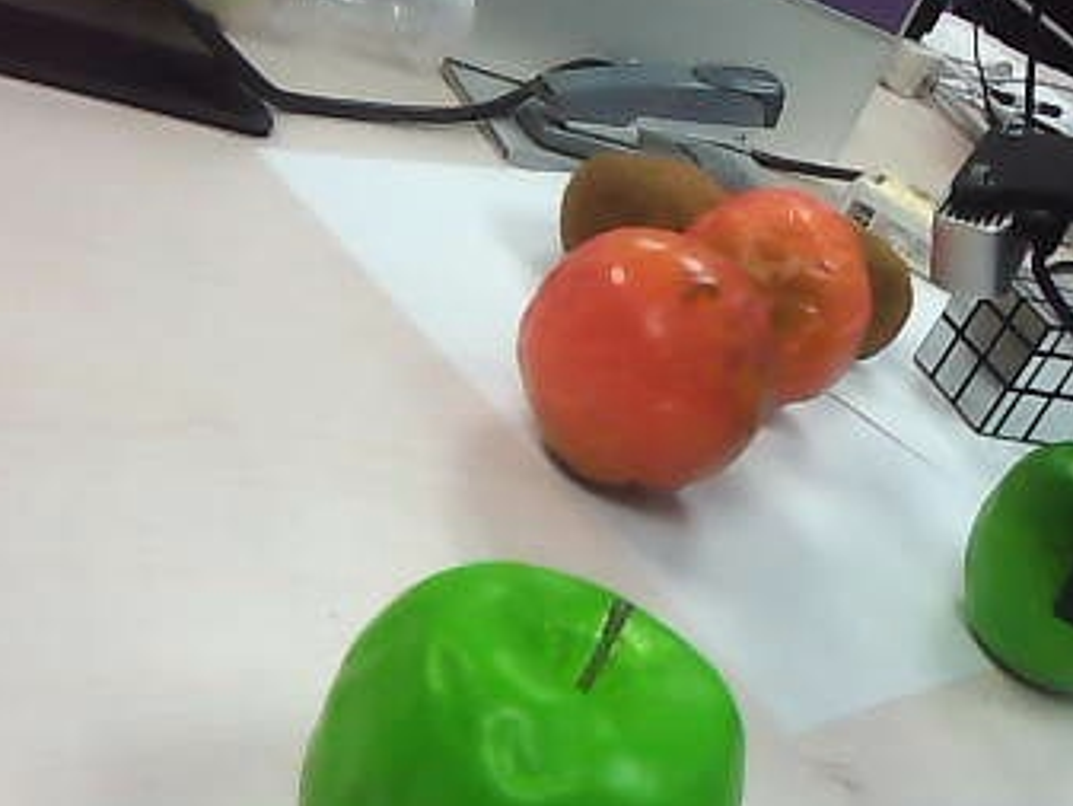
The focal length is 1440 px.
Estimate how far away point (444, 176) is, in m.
0.570
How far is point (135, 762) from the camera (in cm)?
28.0
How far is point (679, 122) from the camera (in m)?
0.671
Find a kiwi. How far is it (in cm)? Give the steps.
Location: (622, 186)
Opposite edges: (562, 206), (712, 180)
Size in pixels = sqrt((712 - 562)^2 + (206 - 180)^2) = 152 px
True size: about 5.8 cm
Distance = focal length * true size / size in pixels = 1440 * 5.8 / 152 = 54.9 cm
